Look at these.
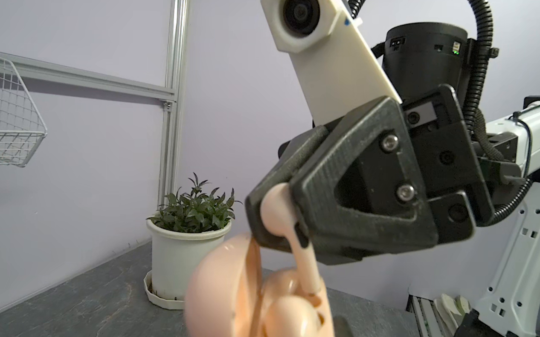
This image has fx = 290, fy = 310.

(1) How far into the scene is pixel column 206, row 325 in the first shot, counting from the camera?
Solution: ~6.7 centimeters
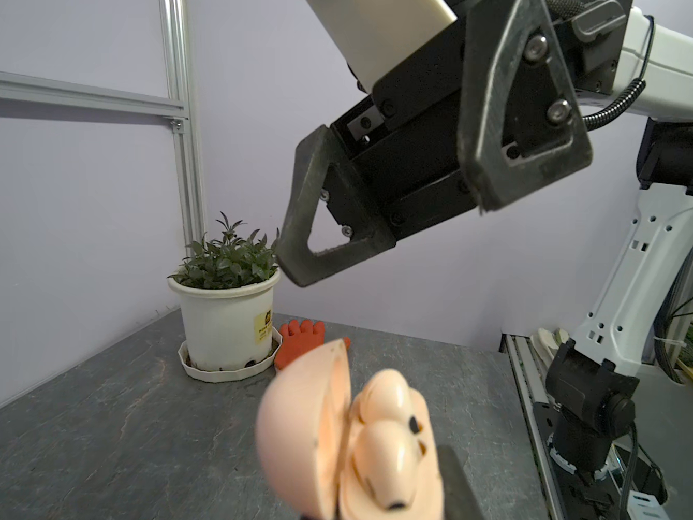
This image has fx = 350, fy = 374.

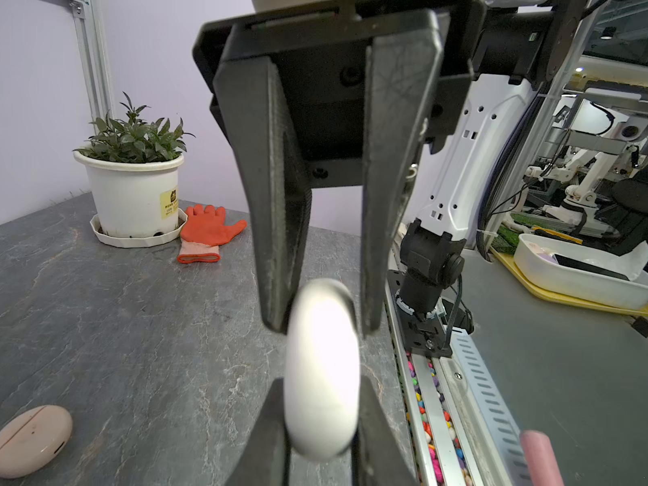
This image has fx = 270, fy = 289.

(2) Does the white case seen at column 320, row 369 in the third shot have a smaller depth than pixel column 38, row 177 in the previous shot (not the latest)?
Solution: yes
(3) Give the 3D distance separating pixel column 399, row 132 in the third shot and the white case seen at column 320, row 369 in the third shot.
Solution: ~6.2 centimeters
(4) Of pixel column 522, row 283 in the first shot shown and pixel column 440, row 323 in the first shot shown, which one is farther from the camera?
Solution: pixel column 440, row 323 in the first shot shown
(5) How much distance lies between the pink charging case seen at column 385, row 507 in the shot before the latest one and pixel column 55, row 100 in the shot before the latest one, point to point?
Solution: ~68.6 centimeters
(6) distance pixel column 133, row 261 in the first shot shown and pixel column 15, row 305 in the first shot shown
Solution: ~21.5 centimeters
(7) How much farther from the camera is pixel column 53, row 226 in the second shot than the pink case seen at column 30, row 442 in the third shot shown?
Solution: 37.8 centimeters
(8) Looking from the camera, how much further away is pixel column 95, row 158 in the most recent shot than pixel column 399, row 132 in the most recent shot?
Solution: ~35.9 centimeters
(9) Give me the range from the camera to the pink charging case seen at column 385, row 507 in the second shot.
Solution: ~6.0 centimeters
